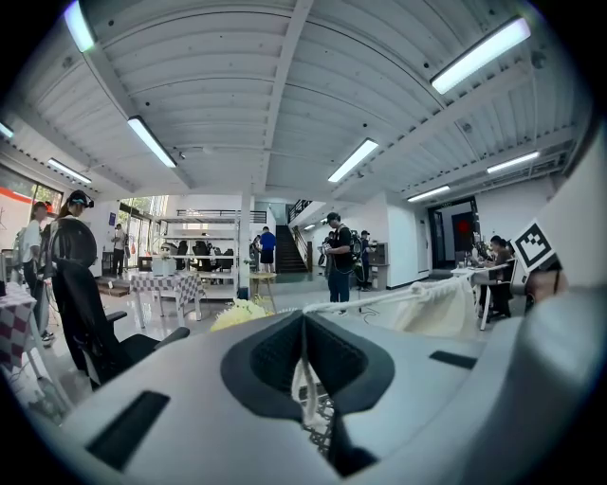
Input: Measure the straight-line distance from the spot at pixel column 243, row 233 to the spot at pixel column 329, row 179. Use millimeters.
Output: Approximately 2325 mm.
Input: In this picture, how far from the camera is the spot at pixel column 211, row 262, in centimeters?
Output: About 346.9 cm.
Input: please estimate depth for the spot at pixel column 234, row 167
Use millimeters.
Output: Roughly 2650 mm from the viewpoint.
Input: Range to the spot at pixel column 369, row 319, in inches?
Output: Close to 77.7 in.
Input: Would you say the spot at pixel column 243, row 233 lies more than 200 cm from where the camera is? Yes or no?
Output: Yes
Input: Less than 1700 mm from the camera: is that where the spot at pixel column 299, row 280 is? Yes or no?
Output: No
